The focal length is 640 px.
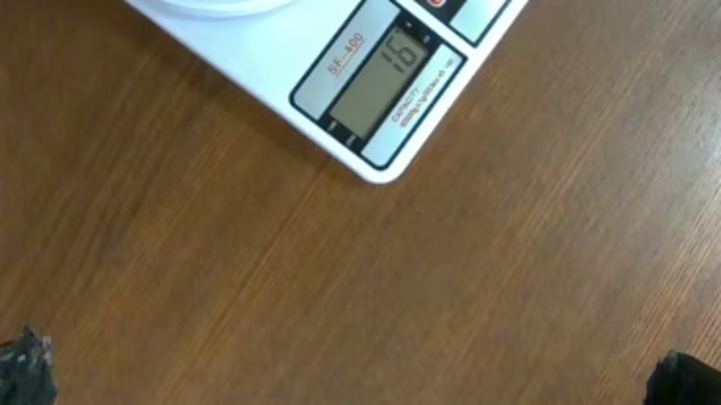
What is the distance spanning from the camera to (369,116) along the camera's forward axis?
28.9 centimetres

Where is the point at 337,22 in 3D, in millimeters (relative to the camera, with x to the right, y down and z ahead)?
(-10, -82, 285)

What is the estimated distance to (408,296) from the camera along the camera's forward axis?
1.006ft

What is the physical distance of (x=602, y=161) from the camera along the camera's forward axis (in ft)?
1.020

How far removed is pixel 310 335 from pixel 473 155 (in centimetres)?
11.6

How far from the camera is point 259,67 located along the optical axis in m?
0.283

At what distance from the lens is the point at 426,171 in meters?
0.308

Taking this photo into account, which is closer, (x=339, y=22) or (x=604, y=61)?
(x=339, y=22)

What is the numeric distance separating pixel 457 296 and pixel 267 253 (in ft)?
0.304

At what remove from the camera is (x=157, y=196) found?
11.95 inches

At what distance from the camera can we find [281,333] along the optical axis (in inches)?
11.99

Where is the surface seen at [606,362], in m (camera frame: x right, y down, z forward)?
(0.118, 0.076, 0.309)

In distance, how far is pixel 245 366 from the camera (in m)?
0.304

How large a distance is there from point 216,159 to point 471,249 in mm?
130

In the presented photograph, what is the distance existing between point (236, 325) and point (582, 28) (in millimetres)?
223

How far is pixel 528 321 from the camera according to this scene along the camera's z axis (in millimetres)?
308

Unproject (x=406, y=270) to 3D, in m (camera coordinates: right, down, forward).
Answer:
(0.022, 0.032, 0.307)

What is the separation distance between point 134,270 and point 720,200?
28.6 centimetres

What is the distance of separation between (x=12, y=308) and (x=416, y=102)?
212 mm
